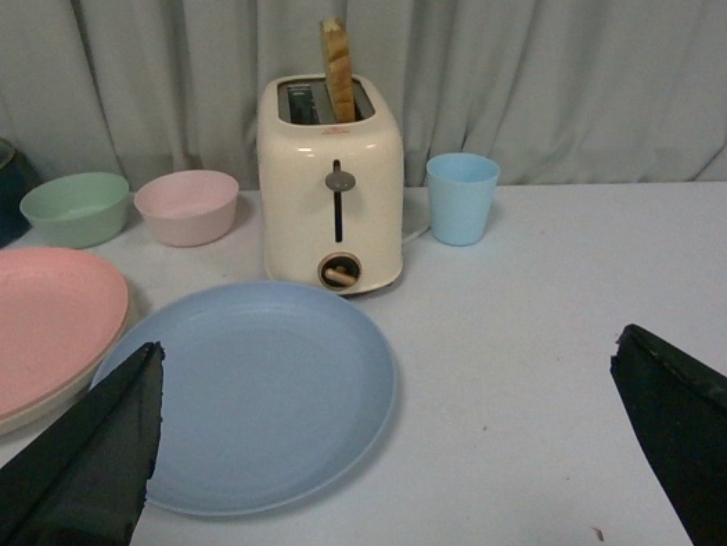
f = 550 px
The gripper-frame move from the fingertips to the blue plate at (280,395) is 0.040m to the left, 0.257m down and 0.223m forward.
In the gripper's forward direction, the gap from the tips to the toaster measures 0.333m.
